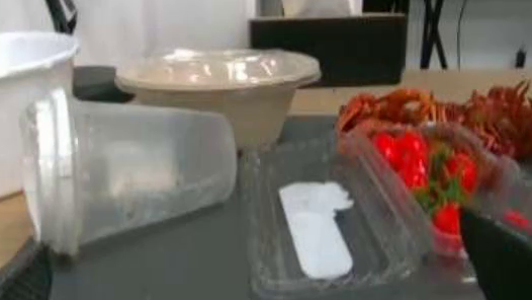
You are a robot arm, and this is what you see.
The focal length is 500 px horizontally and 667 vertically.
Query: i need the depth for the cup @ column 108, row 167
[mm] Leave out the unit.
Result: 344
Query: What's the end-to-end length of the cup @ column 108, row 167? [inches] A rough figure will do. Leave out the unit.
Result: 6
